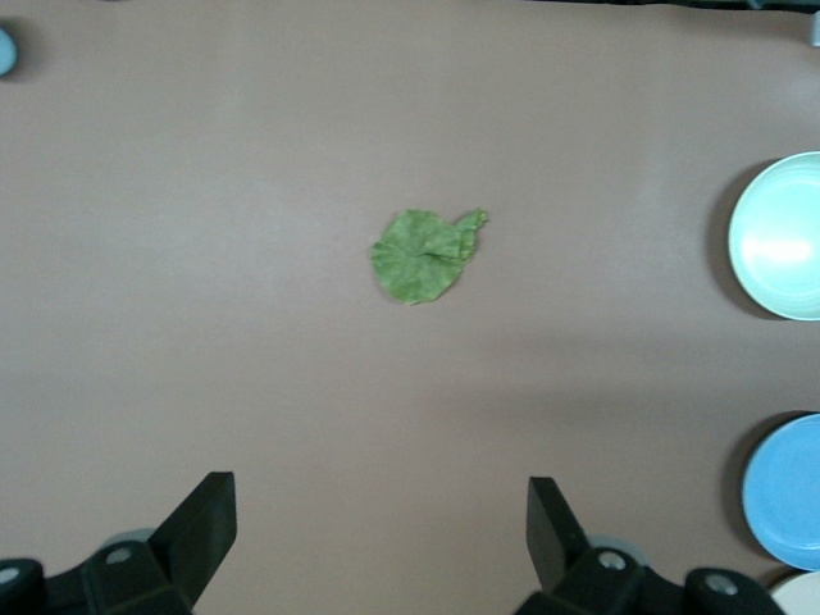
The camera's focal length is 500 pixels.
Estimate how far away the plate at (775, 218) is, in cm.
59.9
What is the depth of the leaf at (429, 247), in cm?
60.2
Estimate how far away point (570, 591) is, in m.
0.095
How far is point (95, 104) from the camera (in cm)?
59.5
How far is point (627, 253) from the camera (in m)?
0.606
